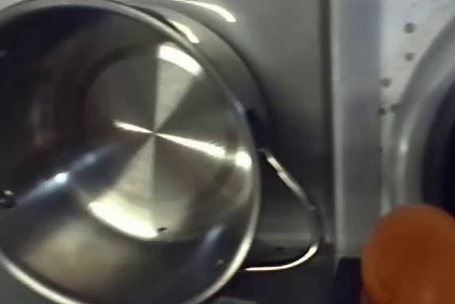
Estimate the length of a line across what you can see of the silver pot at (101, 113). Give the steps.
Real span ≈ 13.4 cm
Edge pixels: (1, 261), (242, 61)
Apparent span = sqrt((242 - 1)^2 + (261 - 61)^2) = 313 px
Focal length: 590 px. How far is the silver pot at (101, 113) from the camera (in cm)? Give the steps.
Depth = focal length * real span / apparent span = 590 * 13.4 / 313 = 25.3 cm
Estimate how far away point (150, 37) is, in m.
0.25
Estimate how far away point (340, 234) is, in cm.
21.5
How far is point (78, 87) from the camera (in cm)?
26.7
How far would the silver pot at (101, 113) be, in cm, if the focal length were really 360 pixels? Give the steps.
Depth = focal length * real span / apparent span = 360 * 13.4 / 313 = 15.4 cm
